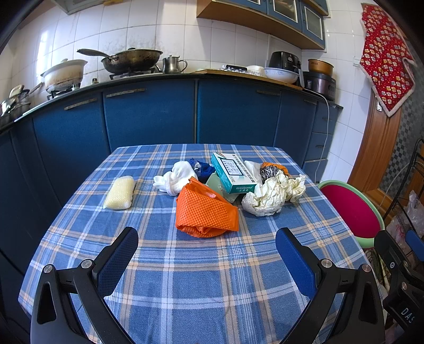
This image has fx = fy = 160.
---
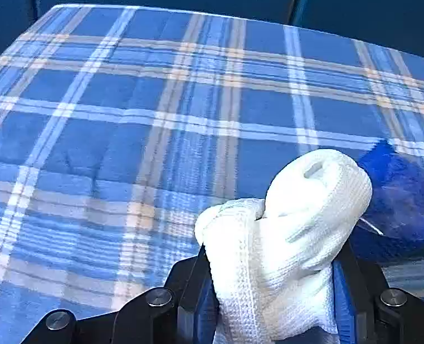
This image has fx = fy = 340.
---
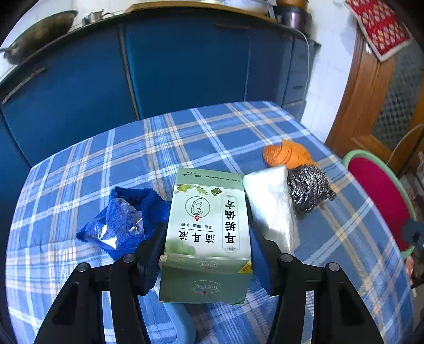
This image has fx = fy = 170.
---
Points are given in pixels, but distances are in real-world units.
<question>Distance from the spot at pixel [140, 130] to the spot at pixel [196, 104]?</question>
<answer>36cm</answer>
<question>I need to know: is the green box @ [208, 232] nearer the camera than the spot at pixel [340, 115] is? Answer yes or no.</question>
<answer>Yes</answer>
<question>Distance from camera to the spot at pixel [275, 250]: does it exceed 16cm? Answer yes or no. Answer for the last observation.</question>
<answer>No</answer>
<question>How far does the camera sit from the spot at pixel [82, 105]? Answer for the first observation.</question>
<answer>44cm</answer>
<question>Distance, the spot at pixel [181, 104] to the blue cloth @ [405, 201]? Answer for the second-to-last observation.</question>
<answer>14cm</answer>
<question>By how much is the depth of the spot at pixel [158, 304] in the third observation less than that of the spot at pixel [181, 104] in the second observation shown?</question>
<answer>12cm</answer>
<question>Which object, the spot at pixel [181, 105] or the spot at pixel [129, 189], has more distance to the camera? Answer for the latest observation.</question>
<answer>The spot at pixel [181, 105]</answer>
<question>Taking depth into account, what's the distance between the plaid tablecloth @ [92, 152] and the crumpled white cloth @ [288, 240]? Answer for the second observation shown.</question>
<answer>13cm</answer>
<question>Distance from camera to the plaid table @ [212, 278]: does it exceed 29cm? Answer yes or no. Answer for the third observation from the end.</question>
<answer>No</answer>
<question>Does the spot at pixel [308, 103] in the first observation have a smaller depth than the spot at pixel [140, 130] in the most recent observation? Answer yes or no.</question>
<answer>No</answer>
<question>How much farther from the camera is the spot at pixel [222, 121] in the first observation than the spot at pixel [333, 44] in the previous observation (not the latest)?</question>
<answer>43cm</answer>
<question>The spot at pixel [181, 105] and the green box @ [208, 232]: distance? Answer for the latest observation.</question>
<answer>51cm</answer>
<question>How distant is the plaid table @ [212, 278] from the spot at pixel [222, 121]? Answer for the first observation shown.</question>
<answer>67cm</answer>
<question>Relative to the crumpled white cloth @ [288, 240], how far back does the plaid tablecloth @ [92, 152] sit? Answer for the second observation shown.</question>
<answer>9cm</answer>
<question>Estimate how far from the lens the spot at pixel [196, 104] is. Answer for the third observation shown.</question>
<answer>56cm</answer>
